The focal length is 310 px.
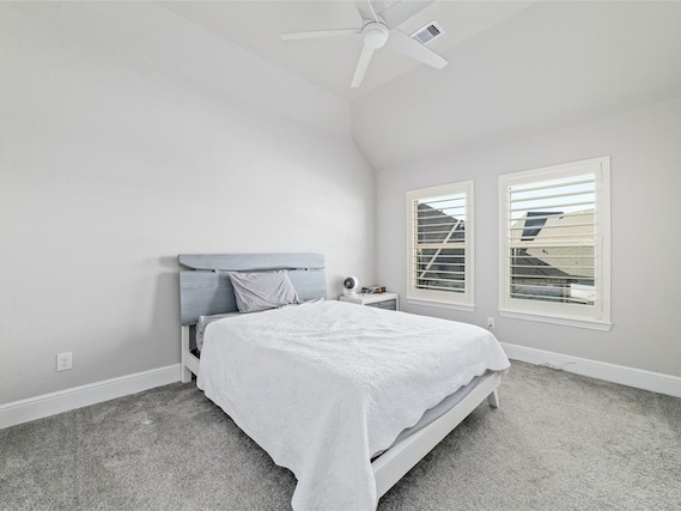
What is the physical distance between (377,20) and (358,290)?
3.11 meters

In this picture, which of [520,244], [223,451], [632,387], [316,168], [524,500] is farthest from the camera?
[316,168]

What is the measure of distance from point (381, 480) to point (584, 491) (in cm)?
102

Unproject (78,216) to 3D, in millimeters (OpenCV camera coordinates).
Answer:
(-1893, -286, 2292)

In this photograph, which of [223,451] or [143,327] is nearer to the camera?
[223,451]

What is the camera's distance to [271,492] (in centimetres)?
144

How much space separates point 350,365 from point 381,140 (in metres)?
3.34

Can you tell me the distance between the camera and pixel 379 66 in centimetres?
308

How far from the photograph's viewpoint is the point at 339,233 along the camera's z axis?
13.4 ft

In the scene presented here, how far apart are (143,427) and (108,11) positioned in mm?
2911

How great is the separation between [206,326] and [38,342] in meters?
1.04

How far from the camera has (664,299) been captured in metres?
2.40

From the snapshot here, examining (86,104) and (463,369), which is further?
(86,104)

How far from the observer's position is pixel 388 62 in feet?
9.87

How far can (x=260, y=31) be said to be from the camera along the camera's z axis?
104 inches

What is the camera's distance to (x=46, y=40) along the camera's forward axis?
2.18m

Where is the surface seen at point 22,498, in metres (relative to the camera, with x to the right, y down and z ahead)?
(-1.44, 1.10, 1.44)

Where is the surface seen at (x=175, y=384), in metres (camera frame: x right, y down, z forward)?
(-1.40, 1.10, 2.67)

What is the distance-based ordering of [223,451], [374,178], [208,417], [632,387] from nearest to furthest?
1. [223,451]
2. [208,417]
3. [632,387]
4. [374,178]

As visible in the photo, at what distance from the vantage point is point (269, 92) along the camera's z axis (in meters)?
3.24

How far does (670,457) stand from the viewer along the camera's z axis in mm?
1637

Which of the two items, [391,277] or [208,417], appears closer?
[208,417]

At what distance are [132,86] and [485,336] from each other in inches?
129
